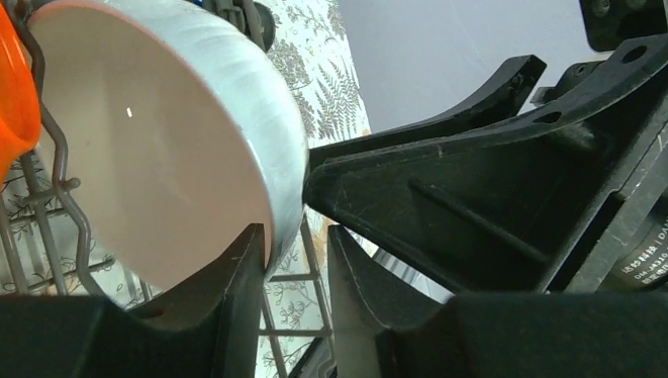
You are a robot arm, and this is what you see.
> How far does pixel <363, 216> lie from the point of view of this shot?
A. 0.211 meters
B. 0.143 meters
B
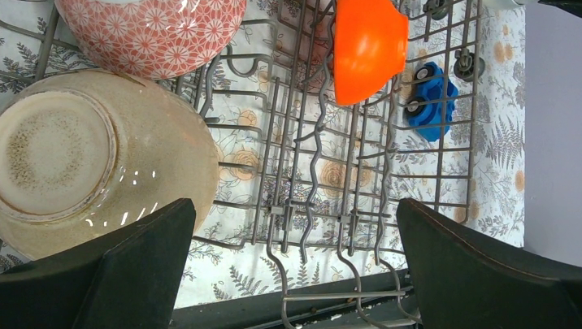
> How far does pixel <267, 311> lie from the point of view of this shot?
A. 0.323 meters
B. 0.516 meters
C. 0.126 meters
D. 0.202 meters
A
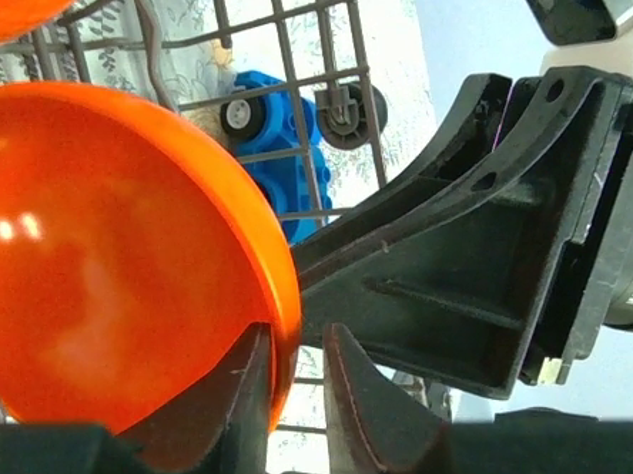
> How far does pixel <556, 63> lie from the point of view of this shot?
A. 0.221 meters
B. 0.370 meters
A
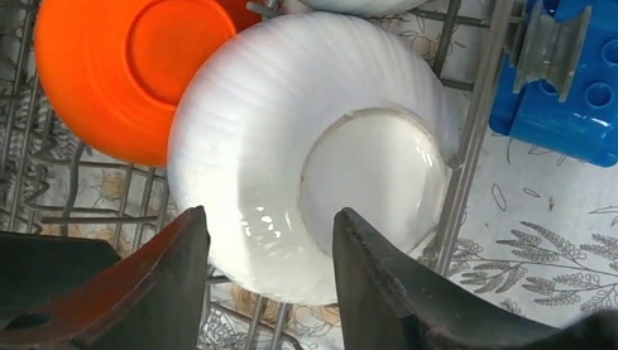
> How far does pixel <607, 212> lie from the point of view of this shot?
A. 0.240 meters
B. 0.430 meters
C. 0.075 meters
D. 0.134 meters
A
